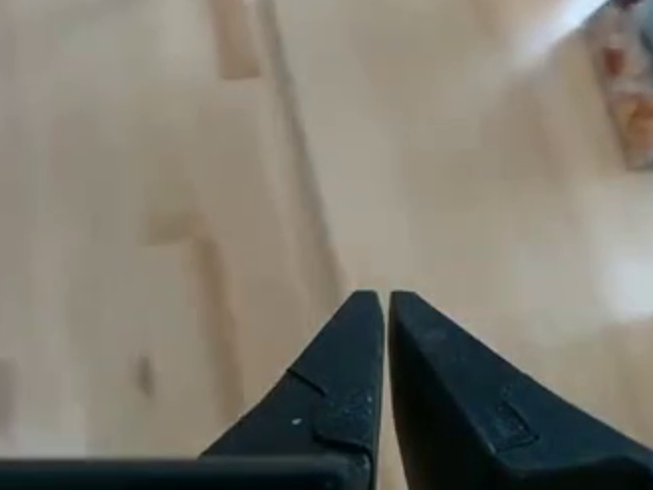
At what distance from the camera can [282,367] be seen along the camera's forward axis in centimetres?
35.1

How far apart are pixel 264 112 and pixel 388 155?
0.565 ft

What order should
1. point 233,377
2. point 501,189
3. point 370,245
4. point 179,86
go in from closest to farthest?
point 370,245 → point 501,189 → point 233,377 → point 179,86

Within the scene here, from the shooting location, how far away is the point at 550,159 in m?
0.26

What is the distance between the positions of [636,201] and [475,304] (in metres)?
0.09

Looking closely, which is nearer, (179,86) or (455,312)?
(455,312)

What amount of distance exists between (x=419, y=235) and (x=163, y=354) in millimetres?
169

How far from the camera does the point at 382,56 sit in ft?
0.81

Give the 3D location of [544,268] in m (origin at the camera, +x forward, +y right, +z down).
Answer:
(0.240, 0.082, 0.009)

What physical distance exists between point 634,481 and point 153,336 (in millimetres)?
321

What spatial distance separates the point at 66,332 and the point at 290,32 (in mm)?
191

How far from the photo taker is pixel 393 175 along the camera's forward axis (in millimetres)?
233

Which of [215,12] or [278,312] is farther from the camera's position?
[215,12]

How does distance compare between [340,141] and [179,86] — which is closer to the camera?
[340,141]

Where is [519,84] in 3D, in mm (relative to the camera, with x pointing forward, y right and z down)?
(261, 80, -66)

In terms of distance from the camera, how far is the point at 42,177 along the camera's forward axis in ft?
1.12

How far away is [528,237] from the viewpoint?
0.24m

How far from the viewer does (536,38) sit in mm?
271

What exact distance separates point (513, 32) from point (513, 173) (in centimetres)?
6.6

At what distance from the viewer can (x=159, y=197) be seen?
0.36 m

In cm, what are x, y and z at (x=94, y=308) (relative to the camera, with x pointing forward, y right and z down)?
(33.2, -11.9, 3.2)

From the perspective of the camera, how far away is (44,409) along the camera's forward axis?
31.3 cm

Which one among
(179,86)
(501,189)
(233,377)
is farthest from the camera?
(179,86)
